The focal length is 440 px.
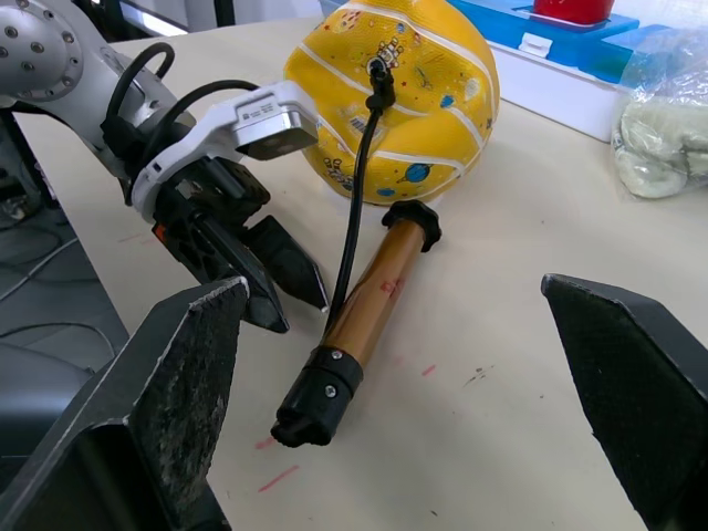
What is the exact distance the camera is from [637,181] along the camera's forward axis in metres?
0.423

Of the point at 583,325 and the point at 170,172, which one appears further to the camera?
the point at 170,172

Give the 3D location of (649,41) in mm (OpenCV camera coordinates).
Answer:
(295, -220, 427)

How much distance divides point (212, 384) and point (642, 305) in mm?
78

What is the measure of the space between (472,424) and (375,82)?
243 mm

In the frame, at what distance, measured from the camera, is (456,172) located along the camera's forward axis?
1.054ft

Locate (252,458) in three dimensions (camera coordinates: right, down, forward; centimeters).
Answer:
(-5.2, 10.1, 22.2)

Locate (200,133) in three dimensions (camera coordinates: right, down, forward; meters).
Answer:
(-0.081, -0.068, 0.229)

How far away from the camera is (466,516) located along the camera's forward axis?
0.206 m

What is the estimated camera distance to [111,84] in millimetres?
246

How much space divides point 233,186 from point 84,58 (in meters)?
0.112

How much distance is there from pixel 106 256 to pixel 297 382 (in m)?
0.206

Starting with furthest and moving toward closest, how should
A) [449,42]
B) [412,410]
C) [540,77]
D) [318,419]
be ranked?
1. [540,77]
2. [449,42]
3. [412,410]
4. [318,419]

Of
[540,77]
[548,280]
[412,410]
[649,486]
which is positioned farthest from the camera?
[540,77]

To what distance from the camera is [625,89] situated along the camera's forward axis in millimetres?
458

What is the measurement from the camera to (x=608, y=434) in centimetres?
7.9

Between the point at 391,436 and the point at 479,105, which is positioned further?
the point at 479,105

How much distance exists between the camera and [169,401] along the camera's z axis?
64mm

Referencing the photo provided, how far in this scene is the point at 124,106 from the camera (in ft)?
0.802

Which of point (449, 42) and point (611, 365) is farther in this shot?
point (449, 42)

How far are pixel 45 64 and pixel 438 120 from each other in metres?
0.235

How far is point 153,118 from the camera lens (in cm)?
24.4

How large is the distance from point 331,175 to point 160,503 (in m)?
0.292
